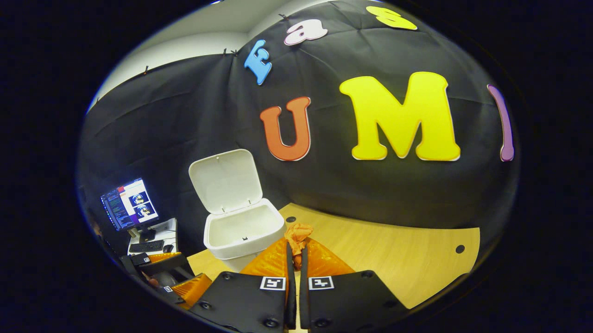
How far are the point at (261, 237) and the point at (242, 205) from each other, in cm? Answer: 20.4
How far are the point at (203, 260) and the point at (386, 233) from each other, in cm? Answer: 81.3
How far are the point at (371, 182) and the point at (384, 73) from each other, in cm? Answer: 41.3
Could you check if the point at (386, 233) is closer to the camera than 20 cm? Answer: No.
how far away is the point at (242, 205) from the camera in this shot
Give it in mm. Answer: 430
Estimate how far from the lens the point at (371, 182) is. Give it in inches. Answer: 18.1
